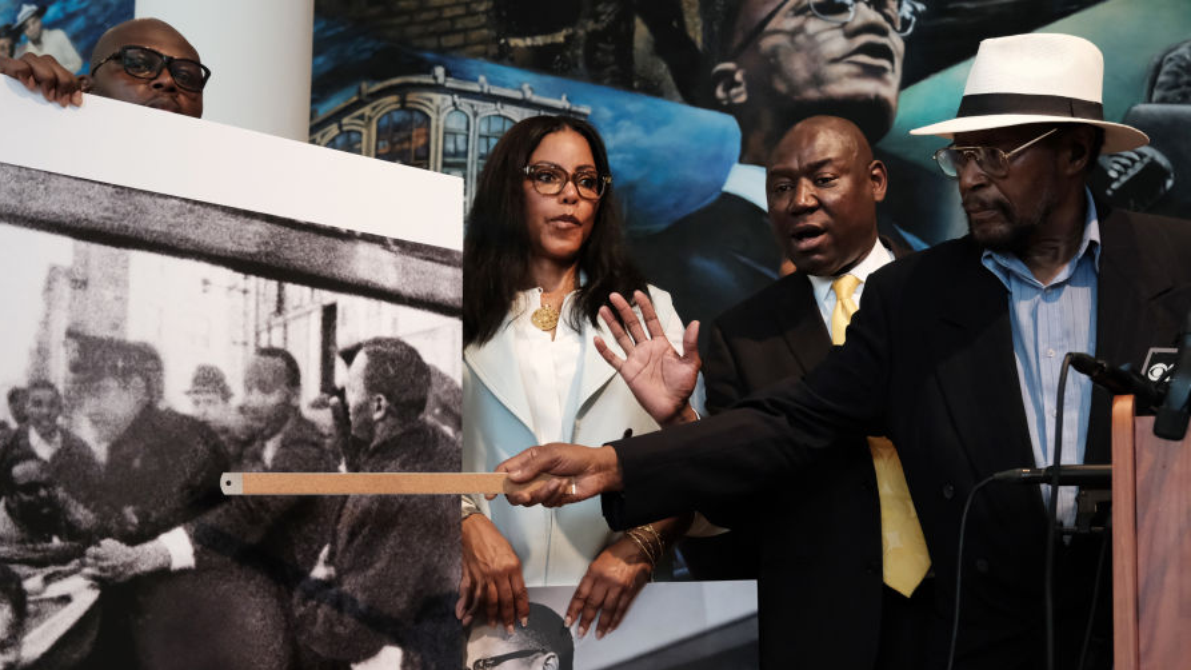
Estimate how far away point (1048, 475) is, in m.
1.606
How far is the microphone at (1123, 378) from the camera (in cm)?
144.9
